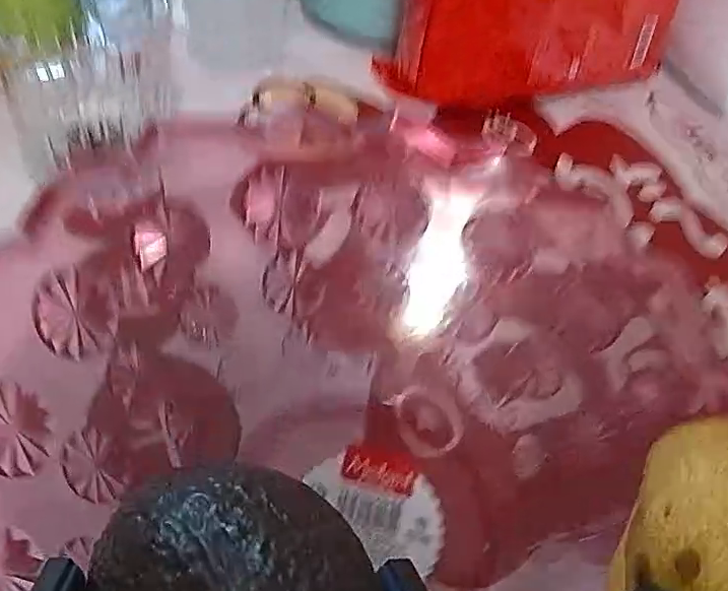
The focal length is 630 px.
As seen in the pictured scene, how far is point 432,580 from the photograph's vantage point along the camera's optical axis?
19.4cm

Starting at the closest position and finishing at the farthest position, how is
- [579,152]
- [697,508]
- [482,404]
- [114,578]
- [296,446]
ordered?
[114,578] < [697,508] < [296,446] < [482,404] < [579,152]

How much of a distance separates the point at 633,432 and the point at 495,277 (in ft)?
0.301

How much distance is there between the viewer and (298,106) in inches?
13.82

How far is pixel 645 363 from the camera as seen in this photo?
222mm

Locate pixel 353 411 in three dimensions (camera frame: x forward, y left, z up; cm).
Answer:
(22.9, 0.3, -4.3)

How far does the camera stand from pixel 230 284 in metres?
0.224

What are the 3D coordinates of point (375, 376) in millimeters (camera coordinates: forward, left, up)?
(241, -4, -31)

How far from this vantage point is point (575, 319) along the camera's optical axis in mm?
234

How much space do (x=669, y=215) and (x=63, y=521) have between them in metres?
0.376

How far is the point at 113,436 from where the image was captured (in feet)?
0.613

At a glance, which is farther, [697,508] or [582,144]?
[582,144]

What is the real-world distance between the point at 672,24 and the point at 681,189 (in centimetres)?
16.9

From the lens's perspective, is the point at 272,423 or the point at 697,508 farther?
the point at 272,423

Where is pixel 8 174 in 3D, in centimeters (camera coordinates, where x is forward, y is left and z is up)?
(28.0, 17.6, 7.0)

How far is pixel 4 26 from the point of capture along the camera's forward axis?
0.934 ft

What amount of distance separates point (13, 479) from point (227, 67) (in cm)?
29.2

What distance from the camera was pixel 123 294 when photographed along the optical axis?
198 millimetres

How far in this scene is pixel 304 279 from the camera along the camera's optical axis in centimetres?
23.5

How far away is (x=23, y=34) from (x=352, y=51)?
209mm

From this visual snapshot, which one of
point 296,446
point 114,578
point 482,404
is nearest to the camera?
point 114,578

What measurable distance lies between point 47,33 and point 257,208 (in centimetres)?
19.5
